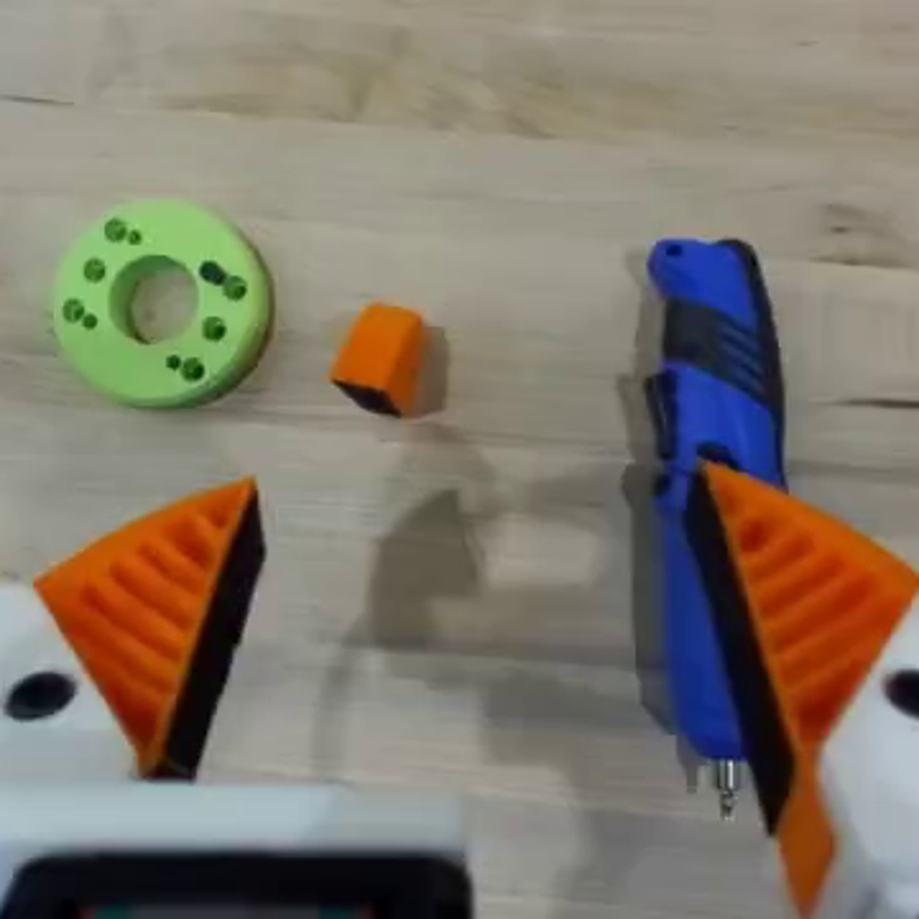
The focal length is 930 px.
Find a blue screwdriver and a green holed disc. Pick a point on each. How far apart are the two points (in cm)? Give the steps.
Blue screwdriver: pixel (716, 384), depth ≈ 36.3 cm
Green holed disc: pixel (177, 371), depth ≈ 39.1 cm
Difference in the image plane ≈ 21.8 cm
Depth difference = 39.1 − 36.3 = 2.8 cm
Total distance = √(difference in the image plane² + depth difference²) = √(21.8² + 2.8²) = 22.0 cm
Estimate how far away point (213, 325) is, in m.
0.395
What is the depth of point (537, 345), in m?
0.404
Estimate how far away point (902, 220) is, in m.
0.403
